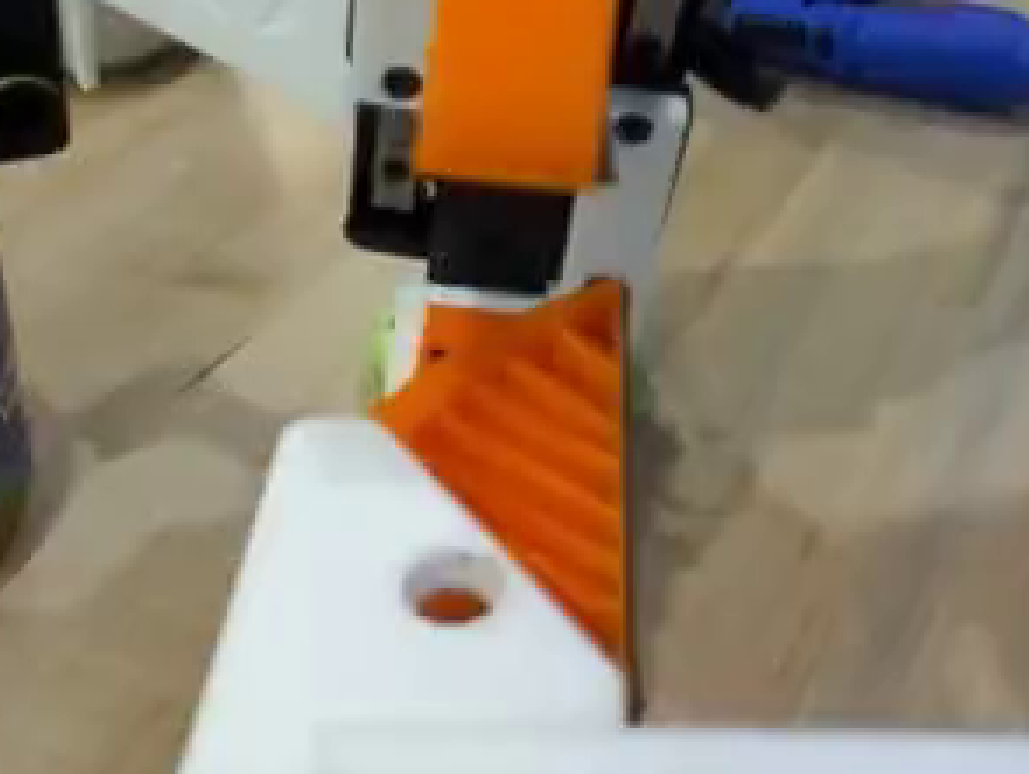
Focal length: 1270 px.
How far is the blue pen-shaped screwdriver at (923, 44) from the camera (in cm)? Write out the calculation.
True span ≈ 4.3 cm
Opposite edges: (918, 98), (928, 1)
Apparent span = √((928 - 918)² + (98 - 1)²) = 98 px
Depth = focal length · true span / apparent span = 1270 · 4.3 / 98 = 55.7 cm
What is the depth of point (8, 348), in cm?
35.5
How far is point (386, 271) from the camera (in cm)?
48.3
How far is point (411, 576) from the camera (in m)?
0.135
